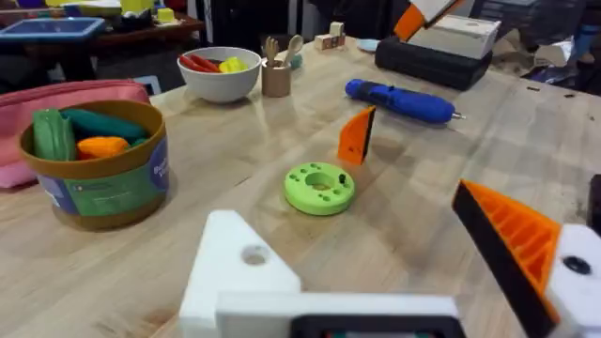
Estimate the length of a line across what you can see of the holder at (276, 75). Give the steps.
Physical span ≈ 7.0 cm
Edges: (276, 60), (276, 97)
Apparent span = 97 - 60 = 37 px
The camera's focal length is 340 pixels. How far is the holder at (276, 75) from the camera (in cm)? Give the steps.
Distance = focal length × physical span / apparent span = 340 × 7.0 / 37 = 64.3 cm
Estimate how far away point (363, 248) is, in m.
0.375
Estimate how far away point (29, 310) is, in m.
0.302
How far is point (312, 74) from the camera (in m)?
0.796
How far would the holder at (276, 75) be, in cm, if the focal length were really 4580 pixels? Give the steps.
Distance = focal length × physical span / apparent span = 4580 × 7.0 / 37 = 866.5 cm
